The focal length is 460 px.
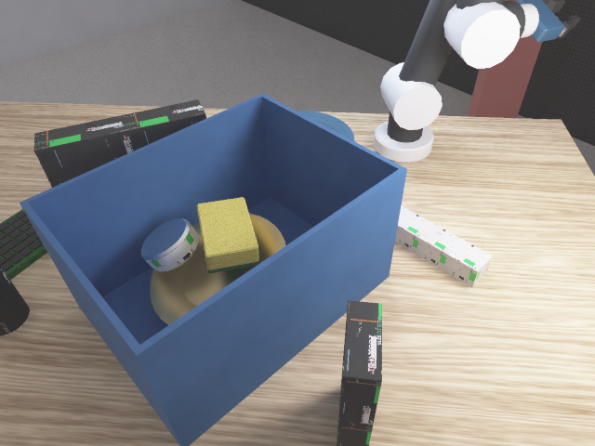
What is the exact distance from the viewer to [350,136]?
3.410 ft

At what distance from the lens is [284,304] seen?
1.854 ft

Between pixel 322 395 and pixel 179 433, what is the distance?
0.187 m

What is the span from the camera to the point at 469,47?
2.527 ft

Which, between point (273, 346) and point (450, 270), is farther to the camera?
point (450, 270)

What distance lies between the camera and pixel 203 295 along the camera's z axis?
2.216 ft

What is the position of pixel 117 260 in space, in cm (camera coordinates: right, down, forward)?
(-28.4, 5.9, 72.9)

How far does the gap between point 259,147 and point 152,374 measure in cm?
47.6

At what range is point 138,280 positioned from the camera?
0.768m

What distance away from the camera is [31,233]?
32.93 inches

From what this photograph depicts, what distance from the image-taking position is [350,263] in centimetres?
63.6

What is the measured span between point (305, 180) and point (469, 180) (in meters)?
0.368

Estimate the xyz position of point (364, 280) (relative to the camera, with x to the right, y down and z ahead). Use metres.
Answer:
(0.102, 0.087, 0.701)

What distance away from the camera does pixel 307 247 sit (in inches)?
21.06

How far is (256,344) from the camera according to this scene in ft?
1.853

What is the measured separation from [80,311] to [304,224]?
40.2 centimetres

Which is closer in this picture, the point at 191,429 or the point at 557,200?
the point at 191,429

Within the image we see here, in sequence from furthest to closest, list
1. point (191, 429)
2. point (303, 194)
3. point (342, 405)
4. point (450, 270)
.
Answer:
1. point (303, 194)
2. point (450, 270)
3. point (191, 429)
4. point (342, 405)

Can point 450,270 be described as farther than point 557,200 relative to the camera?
No

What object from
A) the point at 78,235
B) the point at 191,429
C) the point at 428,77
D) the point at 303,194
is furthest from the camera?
the point at 428,77

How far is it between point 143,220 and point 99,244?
0.075 meters

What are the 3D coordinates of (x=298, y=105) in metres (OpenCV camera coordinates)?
(0.009, -0.730, 2.872)

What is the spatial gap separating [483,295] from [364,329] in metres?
0.347
